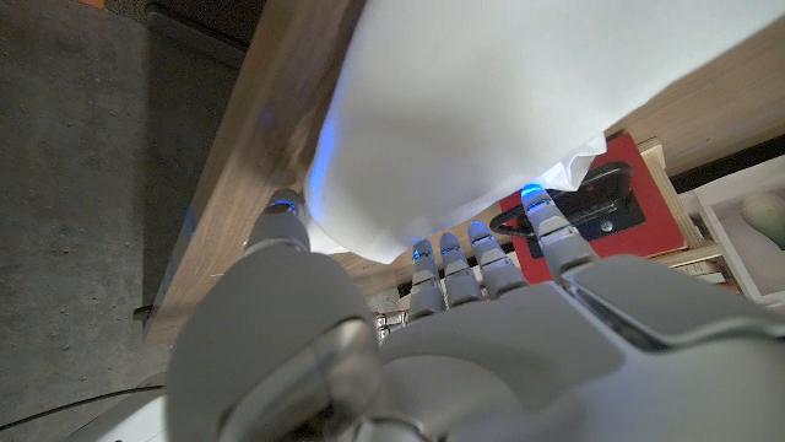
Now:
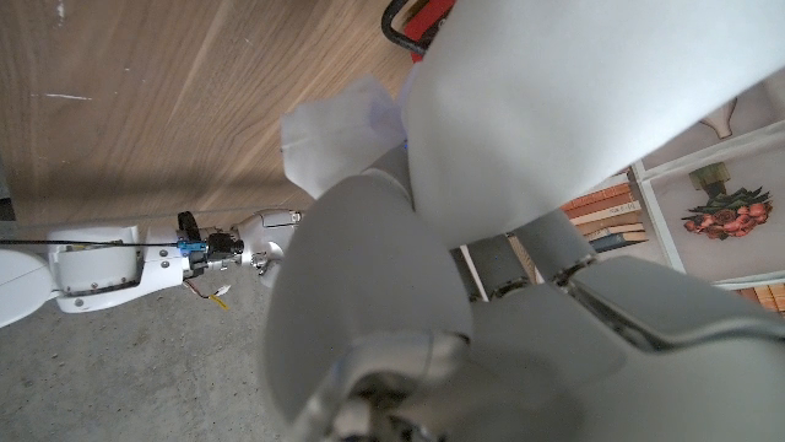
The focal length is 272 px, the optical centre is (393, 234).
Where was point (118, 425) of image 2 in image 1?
out of view
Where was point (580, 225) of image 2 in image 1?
hidden
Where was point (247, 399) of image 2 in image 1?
out of view
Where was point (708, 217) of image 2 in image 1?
out of view
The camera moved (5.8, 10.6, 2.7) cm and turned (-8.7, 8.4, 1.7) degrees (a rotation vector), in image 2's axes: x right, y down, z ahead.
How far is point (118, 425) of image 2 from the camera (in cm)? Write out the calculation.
Match in image 1: out of view, so can't triangulate
Depth ≈ 55.2 cm
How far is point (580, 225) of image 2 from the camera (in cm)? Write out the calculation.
Match in image 1: hidden, so can't triangulate
Depth ≈ 55.7 cm
